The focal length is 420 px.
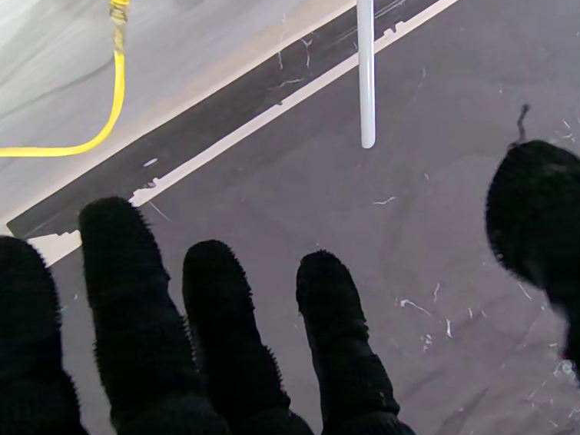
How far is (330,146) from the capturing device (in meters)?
0.504

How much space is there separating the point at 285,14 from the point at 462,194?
0.976 ft

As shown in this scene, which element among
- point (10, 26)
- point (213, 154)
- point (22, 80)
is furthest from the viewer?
point (213, 154)

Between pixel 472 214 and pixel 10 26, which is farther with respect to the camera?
pixel 472 214

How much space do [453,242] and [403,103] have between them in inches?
7.18

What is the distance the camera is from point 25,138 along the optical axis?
333 mm

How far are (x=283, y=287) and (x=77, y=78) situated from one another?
301mm

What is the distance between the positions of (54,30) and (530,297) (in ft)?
1.833

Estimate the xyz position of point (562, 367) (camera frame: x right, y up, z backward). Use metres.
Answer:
(0.351, -0.193, -0.520)

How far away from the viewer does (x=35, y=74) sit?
10.57 inches

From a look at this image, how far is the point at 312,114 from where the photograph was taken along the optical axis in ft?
1.648

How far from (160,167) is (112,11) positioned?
243 mm

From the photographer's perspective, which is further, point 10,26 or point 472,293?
point 472,293

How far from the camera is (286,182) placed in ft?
1.636

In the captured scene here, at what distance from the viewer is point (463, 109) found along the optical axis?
0.525 meters

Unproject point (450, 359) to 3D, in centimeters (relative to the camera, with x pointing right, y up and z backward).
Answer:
(19.8, -17.5, -50.5)

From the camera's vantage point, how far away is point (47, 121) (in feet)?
1.083

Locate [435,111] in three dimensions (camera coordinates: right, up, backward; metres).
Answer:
(0.181, 0.131, -0.520)

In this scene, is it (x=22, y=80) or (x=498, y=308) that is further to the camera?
(x=498, y=308)

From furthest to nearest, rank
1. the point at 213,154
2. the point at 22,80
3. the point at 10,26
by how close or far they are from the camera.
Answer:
the point at 213,154
the point at 22,80
the point at 10,26

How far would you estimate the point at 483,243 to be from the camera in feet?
1.695

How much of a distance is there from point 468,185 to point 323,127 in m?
0.196

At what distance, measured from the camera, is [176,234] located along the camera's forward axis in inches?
19.24
